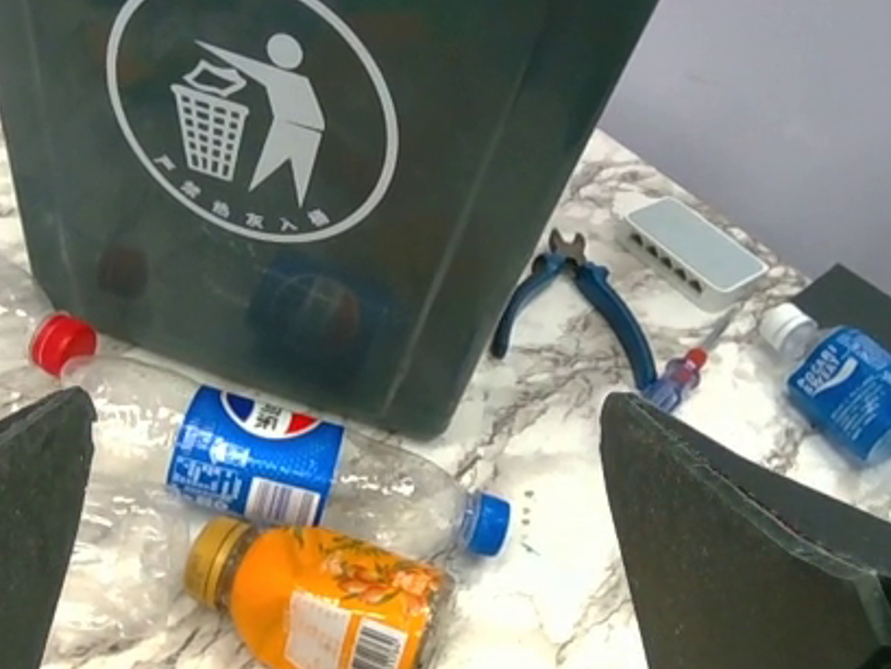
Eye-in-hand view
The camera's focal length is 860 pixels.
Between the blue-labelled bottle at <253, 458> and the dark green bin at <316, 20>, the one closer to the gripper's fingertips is the dark green bin.
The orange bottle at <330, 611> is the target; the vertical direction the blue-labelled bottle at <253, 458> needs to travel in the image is down.
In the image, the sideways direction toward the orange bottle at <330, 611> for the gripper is left.
